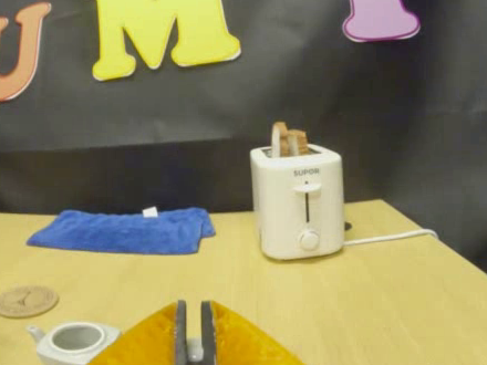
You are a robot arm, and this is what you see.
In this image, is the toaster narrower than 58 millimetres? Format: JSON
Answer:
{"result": false}
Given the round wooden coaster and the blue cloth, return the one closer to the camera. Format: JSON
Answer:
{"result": "round wooden coaster"}
